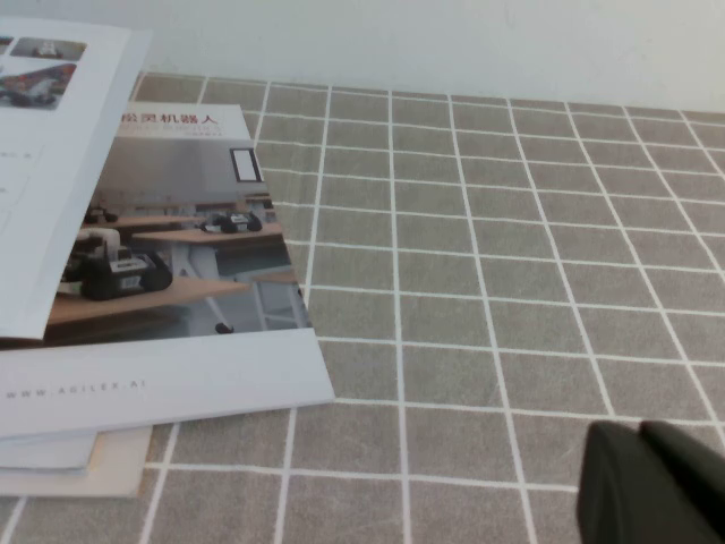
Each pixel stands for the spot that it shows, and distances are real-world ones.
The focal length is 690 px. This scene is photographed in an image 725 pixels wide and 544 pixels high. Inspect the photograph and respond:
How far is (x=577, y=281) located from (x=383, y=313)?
0.118 metres

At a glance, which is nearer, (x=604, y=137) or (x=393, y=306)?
(x=393, y=306)

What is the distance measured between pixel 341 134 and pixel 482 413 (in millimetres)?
258

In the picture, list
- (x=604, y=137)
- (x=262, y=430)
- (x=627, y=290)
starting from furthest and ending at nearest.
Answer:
(x=604, y=137), (x=627, y=290), (x=262, y=430)

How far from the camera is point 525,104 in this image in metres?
0.557

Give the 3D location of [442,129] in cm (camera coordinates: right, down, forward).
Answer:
(6.2, -11.8, 51.7)

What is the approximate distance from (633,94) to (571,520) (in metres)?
0.410

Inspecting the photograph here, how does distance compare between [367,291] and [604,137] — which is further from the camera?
[604,137]

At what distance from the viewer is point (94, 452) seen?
276 millimetres

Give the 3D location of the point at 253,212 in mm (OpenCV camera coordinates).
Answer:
(-64, -45, 414)

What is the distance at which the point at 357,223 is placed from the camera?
418 mm

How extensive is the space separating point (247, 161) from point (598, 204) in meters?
0.234

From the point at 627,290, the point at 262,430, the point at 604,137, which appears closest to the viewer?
the point at 262,430

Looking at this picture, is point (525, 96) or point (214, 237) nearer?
point (214, 237)

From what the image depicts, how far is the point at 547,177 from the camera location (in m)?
0.478

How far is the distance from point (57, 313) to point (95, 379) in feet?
0.152

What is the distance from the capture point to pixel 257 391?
307 millimetres

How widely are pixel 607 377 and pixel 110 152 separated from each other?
12.81 inches

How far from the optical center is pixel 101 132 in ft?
1.184

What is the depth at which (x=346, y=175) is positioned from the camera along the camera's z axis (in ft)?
1.503

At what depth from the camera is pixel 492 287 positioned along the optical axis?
0.383 m

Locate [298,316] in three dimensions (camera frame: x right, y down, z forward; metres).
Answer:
(-0.031, 0.015, 0.347)

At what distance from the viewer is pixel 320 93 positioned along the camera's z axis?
0.539 meters
